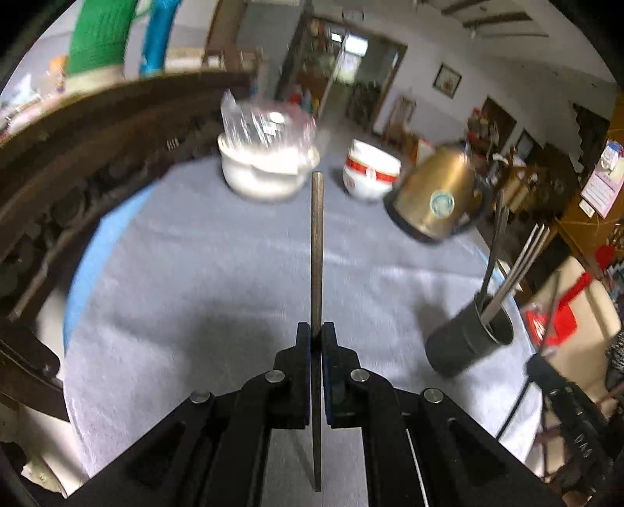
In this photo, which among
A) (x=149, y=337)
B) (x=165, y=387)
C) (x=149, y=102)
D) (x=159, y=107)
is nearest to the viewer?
(x=165, y=387)

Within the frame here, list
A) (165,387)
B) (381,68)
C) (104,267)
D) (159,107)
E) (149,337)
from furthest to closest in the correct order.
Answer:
1. (381,68)
2. (159,107)
3. (104,267)
4. (149,337)
5. (165,387)

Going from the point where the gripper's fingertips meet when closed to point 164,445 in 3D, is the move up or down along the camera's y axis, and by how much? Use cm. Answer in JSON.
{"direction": "down", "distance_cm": 1.7}

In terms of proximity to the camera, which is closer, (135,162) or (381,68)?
(135,162)

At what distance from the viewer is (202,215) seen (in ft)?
1.074

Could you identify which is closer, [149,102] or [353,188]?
[149,102]

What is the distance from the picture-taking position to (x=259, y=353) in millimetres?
222

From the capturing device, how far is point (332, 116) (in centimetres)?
405.0

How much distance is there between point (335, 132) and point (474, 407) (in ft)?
12.666

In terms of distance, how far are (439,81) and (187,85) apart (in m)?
4.767

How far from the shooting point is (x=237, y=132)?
311 mm

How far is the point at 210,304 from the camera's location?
24.0 cm

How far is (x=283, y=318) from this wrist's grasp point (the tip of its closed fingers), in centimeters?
13.2

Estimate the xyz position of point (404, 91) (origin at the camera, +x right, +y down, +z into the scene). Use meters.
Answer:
(1.686, -3.195, 3.225)

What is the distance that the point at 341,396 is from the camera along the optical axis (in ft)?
0.247

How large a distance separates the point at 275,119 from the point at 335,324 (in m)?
0.289

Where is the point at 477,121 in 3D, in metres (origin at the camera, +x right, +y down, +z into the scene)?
(3.322, -2.909, 3.245)

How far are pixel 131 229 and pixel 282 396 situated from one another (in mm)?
321

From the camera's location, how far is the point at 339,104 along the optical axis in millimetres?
3913

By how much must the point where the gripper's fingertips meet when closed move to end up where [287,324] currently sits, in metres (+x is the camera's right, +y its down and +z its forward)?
(-0.025, 0.027, 0.123)

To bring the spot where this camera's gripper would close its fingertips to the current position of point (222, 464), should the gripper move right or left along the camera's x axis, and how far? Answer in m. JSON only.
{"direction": "left", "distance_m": 0.022}

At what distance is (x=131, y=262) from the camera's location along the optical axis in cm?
23.5

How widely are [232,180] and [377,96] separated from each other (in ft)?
15.557

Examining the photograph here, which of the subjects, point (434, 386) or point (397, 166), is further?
point (397, 166)

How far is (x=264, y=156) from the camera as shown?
0.320 metres

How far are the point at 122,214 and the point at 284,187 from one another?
0.873ft

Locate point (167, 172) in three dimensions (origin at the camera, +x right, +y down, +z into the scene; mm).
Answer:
(-281, -187, 383)
